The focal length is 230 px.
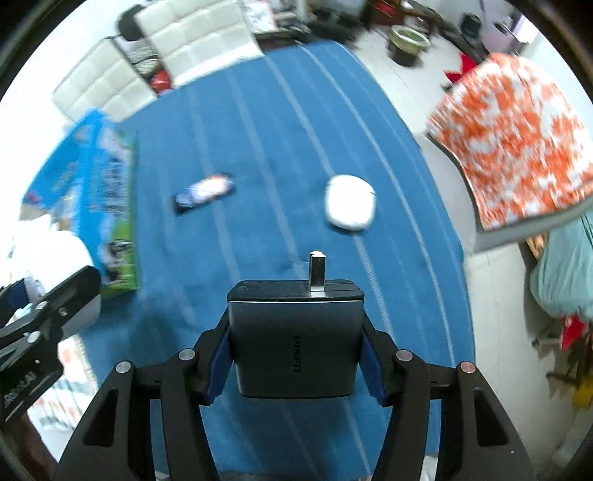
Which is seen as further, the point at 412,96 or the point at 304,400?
the point at 412,96

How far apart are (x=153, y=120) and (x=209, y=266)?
28.4 cm

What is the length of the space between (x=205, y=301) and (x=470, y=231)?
2.172 feet

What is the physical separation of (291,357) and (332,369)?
0.064ft

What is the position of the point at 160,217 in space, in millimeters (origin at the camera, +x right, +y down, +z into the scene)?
(-175, -44, 263)

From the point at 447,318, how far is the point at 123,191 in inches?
18.01

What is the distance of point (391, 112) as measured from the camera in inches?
10.15

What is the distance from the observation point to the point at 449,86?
3.303 feet

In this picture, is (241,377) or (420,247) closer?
(241,377)

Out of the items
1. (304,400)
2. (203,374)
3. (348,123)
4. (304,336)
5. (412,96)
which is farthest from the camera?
(412,96)

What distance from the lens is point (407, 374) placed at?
0.062 meters

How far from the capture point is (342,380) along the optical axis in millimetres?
93

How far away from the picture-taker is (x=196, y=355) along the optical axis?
7.3 cm

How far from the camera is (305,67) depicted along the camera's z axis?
279 millimetres

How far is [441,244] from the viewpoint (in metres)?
0.230

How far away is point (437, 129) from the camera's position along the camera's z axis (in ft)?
1.614

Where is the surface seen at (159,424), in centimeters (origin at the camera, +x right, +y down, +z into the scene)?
(-20.0, 26.1, 22.2)

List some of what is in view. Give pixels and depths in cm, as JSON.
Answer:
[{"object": "dark grey charger", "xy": [294, 333], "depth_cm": 9.2}, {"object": "small colourful tube", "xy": [204, 193], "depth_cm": 25.8}, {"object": "open blue cardboard box", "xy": [108, 192], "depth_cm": 21.8}, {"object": "white earbud case", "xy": [350, 201], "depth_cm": 22.8}]
